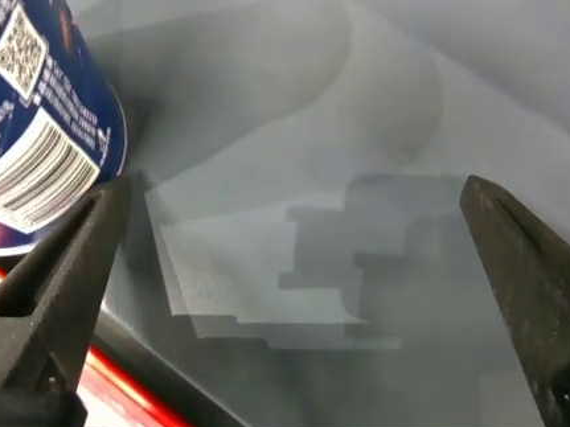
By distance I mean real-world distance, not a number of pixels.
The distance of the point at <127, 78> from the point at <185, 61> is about 2.1 cm.
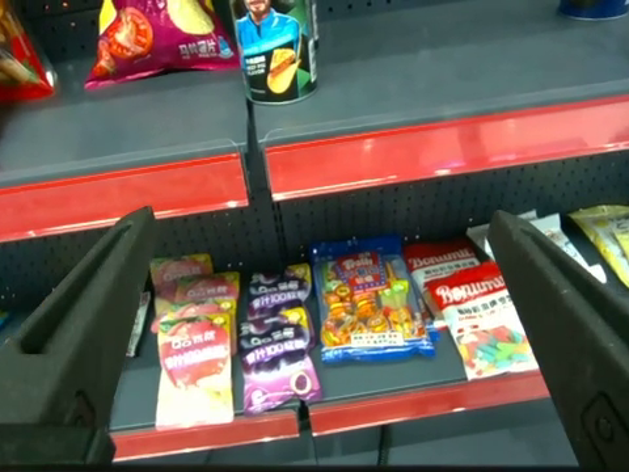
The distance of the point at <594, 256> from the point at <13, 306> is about 108.1 cm.
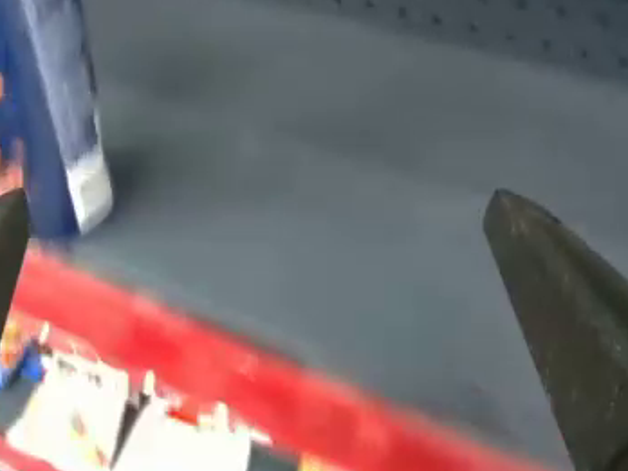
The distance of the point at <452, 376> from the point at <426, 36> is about 29.1 cm.
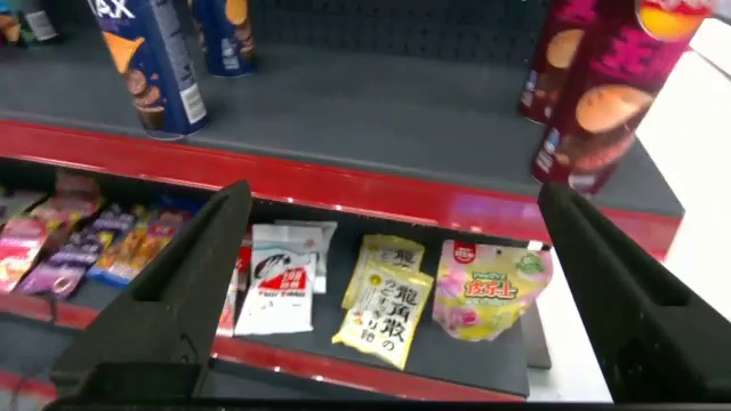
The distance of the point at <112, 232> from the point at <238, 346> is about 41.1 cm.
